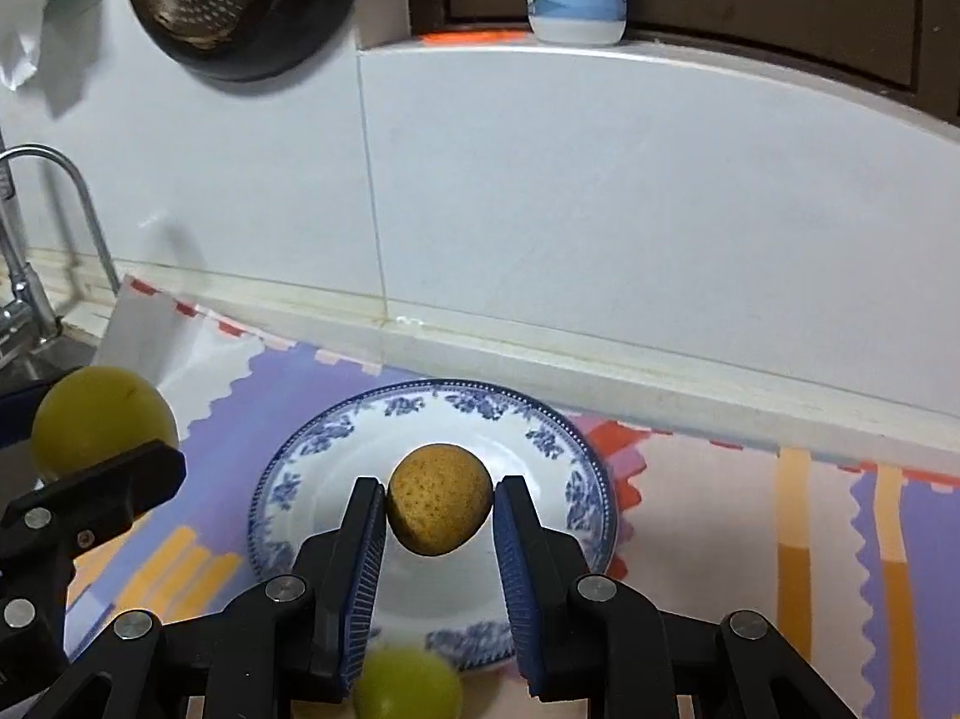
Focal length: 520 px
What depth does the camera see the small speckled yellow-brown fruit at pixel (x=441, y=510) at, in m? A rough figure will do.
Around 0.11 m.
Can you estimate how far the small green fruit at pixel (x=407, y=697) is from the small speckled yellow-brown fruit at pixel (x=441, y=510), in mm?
Around 113 mm.
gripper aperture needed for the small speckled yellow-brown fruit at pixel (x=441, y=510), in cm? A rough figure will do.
Around 3 cm.
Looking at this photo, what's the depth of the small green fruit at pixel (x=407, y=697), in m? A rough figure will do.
Around 0.17 m.
